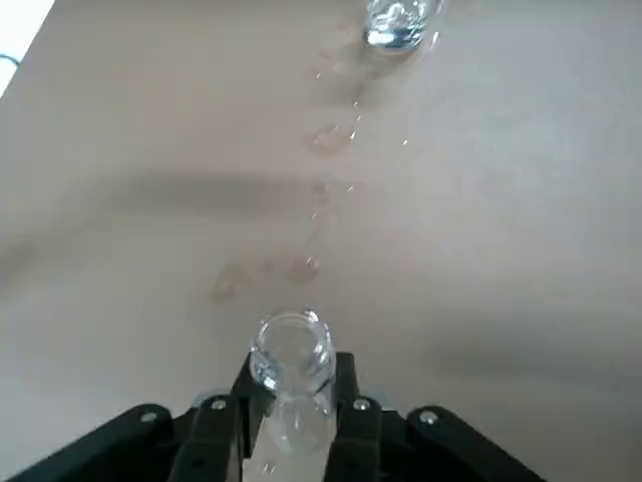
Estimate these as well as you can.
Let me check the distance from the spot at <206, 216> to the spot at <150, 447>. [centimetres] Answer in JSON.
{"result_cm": 23.9}
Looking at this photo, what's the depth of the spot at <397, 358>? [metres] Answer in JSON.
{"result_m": 0.258}
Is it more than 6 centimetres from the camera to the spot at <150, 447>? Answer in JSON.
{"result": true}
